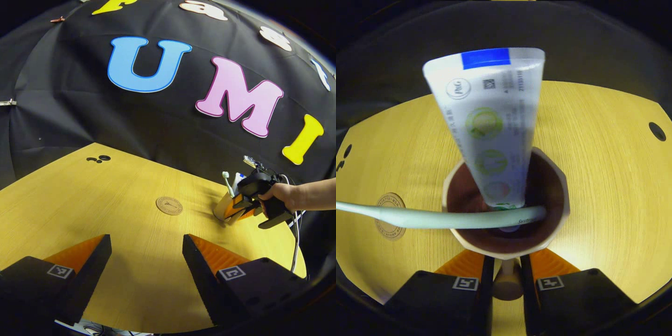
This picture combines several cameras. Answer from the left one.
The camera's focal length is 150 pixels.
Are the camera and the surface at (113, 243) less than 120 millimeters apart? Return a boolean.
False
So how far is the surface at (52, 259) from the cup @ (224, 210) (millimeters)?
Around 482 millimeters.
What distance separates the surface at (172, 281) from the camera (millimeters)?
Around 219 millimeters.
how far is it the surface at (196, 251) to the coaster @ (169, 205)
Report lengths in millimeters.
Around 350 millimeters.
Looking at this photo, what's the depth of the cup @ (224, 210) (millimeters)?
Around 456 millimeters.
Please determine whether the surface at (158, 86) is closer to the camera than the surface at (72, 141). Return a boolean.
True
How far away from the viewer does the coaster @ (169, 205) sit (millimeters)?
Around 460 millimeters.
